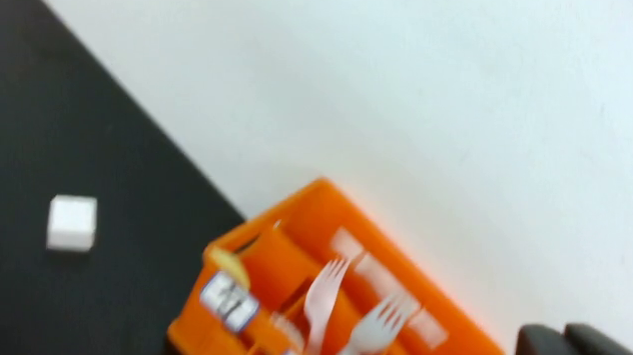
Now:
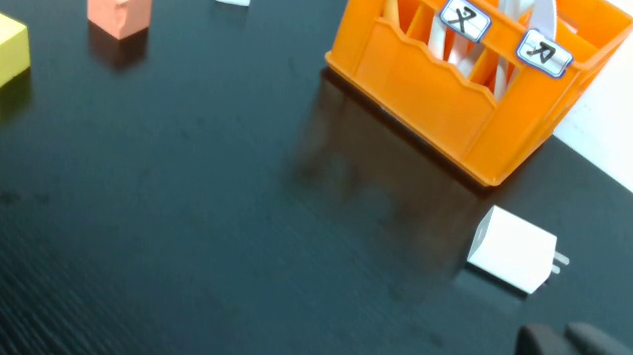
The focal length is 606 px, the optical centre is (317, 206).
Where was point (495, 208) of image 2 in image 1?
out of view
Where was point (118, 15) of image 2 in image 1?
out of view
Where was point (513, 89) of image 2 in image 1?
out of view
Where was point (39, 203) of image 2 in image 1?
out of view
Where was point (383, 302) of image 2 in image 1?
out of view
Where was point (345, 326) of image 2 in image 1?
out of view
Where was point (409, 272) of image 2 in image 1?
out of view
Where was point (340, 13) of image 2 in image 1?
[205, 241]
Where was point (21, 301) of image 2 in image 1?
out of view
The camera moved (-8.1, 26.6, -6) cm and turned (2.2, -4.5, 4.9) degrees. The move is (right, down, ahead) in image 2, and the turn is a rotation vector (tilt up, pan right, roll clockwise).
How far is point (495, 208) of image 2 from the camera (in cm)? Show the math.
Match in image 1: out of view, so can't triangulate
Depth ≈ 47.3 cm
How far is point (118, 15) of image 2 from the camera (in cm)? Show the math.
Match in image 1: out of view, so can't triangulate
Depth ≈ 49.8 cm
